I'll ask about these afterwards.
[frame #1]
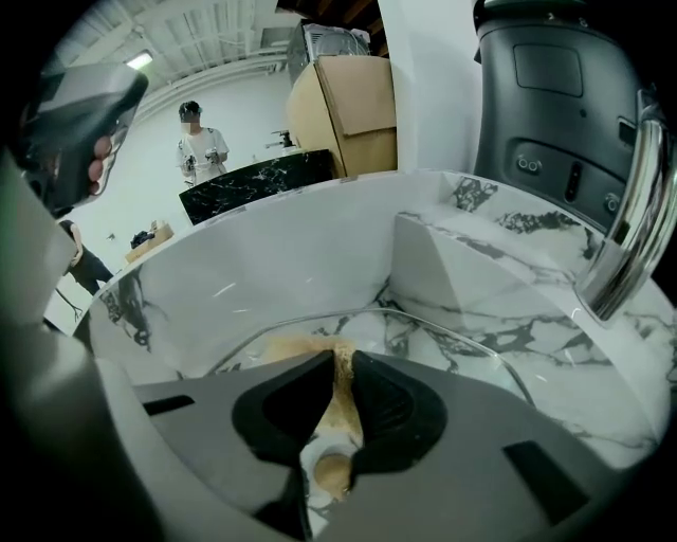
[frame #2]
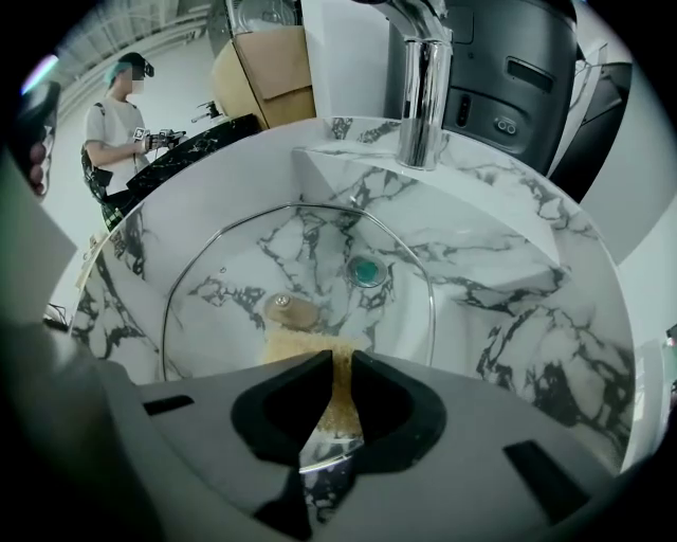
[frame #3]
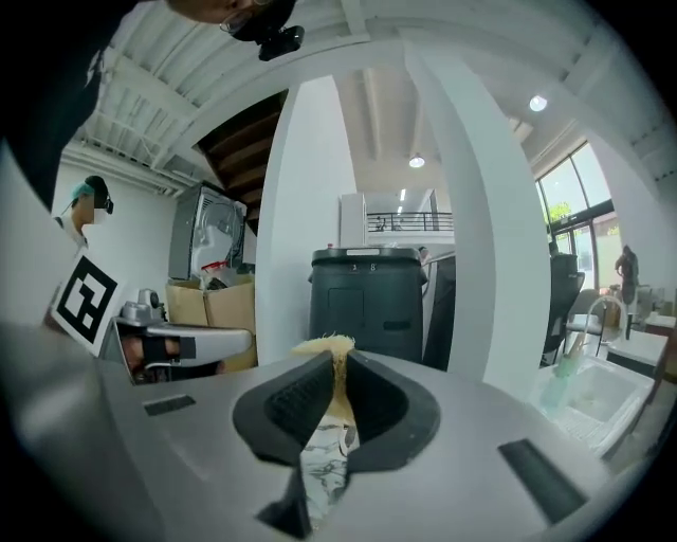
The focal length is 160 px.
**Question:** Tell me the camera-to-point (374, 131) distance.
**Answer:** Maybe 130 inches.

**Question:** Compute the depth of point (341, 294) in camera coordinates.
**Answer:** It's roughly 27 inches from the lens.

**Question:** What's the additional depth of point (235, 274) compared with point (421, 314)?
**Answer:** Roughly 12 inches.

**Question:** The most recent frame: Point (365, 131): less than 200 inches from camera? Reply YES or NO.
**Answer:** YES

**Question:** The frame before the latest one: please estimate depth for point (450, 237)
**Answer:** Depth: 6 inches.

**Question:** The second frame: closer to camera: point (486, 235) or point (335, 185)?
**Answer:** Point (486, 235) is nearer.

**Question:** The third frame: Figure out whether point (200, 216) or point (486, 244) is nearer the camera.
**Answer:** That's point (486, 244).

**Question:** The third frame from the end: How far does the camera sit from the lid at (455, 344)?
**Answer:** 6 inches.

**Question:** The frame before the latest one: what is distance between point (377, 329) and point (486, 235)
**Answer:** Best guess: 6 inches.

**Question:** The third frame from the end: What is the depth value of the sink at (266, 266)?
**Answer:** Approximately 5 inches.

